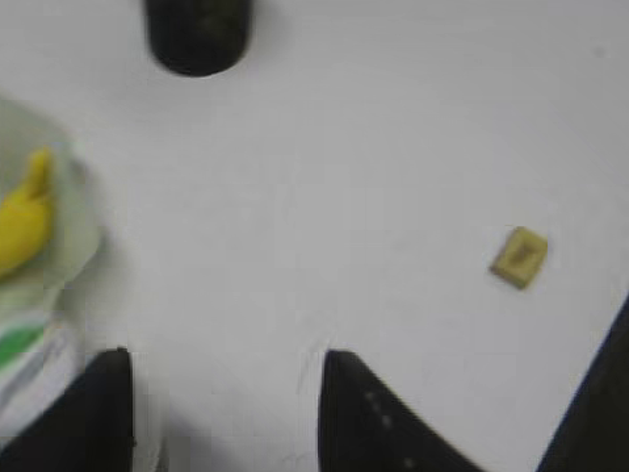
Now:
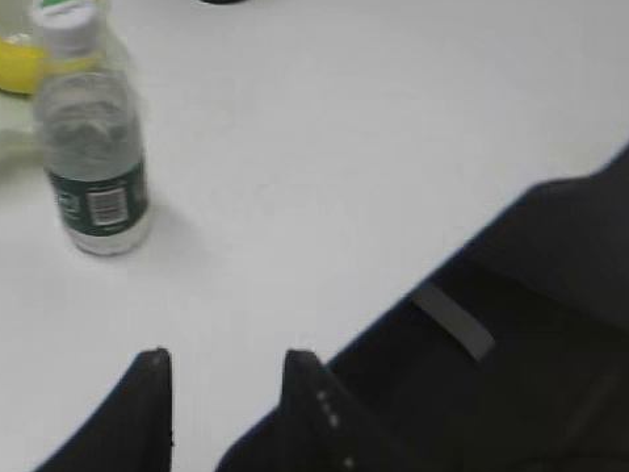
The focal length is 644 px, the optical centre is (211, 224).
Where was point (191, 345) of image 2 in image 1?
out of view
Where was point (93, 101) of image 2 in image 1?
hidden
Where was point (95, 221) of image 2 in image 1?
out of view
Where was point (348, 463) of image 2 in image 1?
on the gripper
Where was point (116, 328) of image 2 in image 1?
out of view
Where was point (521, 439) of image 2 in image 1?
hidden
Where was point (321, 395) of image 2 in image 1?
on the gripper
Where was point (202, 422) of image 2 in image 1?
out of view
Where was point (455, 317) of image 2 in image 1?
hidden
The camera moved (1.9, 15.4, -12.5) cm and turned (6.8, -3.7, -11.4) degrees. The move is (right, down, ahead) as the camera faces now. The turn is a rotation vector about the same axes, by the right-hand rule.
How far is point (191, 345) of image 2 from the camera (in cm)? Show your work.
In image 1: out of view, so can't triangulate
Depth ≈ 39.2 cm
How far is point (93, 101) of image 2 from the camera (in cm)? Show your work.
In image 1: hidden, so can't triangulate
Depth ≈ 33.5 cm
